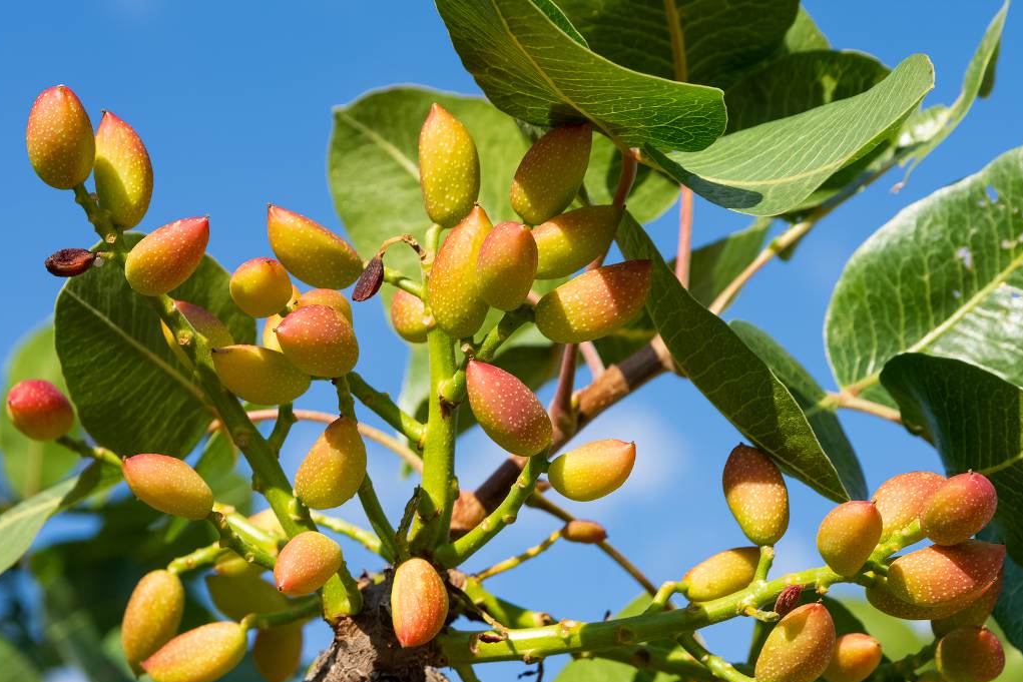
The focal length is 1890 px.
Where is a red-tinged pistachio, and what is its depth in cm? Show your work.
Position in the image: (459, 276)
Endpoints: (451, 335), (474, 205)
Span in the image = sqrt((474 - 451)^2 + (335 - 205)^2) = 132 px
Actual span: about 2.0 cm
Depth = focal length * actual span / span in the image = 1890 * 2.0 / 132 = 28.6 cm
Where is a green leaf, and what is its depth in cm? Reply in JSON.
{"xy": [994, 268], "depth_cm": 35.3}
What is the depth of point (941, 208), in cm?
35.3
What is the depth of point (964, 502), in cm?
27.3
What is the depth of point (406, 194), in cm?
40.0
